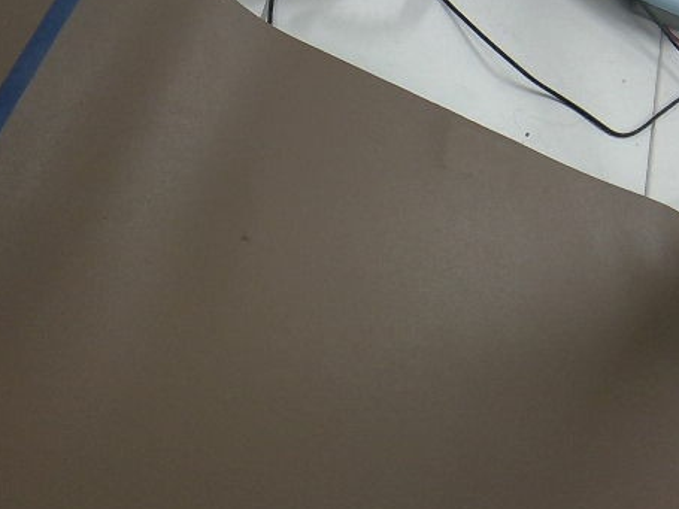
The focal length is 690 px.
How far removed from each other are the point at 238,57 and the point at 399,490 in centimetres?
21.8

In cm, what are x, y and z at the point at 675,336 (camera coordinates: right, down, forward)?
(17.5, 4.3, 37.4)

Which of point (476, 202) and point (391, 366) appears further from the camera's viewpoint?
point (476, 202)

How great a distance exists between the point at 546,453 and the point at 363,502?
9.3 cm

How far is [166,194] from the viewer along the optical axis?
307 millimetres

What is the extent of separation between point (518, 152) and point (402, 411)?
16.1 cm

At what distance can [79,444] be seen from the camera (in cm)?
26.1

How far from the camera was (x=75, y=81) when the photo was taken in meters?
0.310

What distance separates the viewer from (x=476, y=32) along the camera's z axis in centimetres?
55.0

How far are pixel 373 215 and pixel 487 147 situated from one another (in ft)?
0.272

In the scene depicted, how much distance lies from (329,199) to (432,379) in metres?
0.097

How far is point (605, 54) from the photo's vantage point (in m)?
0.592

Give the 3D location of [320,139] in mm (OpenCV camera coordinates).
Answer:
(-10, -57, 345)

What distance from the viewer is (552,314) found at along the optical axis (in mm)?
355

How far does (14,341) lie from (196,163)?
0.110 metres

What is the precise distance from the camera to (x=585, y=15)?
0.601 m

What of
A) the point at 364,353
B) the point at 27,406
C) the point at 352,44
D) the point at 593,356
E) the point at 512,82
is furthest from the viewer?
the point at 512,82

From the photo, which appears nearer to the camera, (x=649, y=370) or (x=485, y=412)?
(x=485, y=412)

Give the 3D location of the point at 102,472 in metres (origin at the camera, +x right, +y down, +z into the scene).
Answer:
(-0.090, 0.083, 0.261)

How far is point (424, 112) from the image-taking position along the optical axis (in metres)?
0.373

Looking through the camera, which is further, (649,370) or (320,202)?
(649,370)

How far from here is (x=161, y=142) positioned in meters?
0.315

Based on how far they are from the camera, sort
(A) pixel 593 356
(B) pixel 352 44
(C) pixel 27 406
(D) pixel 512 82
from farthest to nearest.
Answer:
(D) pixel 512 82 → (B) pixel 352 44 → (A) pixel 593 356 → (C) pixel 27 406
